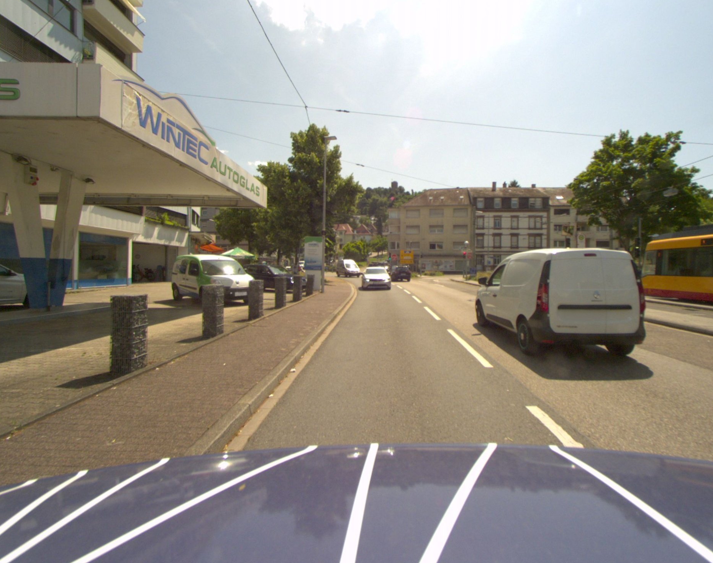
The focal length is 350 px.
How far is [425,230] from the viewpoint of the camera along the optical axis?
62389 millimetres

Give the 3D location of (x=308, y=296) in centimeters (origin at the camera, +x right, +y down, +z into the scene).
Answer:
(-215, 65, 1631)

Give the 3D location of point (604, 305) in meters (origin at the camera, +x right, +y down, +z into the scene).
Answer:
(3.35, 0.32, 4.53)

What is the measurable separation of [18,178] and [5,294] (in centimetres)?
382

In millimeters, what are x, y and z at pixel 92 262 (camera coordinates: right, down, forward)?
(-17238, -1330, 23984)

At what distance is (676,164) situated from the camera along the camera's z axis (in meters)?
20.9

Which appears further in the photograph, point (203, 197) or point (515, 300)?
point (203, 197)

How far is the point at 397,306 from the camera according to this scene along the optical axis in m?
13.6

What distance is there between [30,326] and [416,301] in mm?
12206

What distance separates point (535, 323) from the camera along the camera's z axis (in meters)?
5.10

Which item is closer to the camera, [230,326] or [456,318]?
[230,326]

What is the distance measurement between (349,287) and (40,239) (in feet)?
56.7

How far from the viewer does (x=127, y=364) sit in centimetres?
464

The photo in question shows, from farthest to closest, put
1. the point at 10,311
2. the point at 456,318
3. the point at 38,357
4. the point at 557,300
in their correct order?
the point at 10,311 → the point at 456,318 → the point at 38,357 → the point at 557,300

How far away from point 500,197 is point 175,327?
200 feet

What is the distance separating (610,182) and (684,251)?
1143cm

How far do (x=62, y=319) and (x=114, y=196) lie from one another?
5.38 m

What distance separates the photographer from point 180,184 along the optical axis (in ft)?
34.9

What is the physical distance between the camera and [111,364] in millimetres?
5693

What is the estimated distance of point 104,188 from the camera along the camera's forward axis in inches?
455

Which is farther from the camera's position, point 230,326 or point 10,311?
point 10,311

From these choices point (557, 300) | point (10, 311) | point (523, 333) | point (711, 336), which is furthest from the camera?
point (10, 311)

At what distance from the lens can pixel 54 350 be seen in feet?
21.2
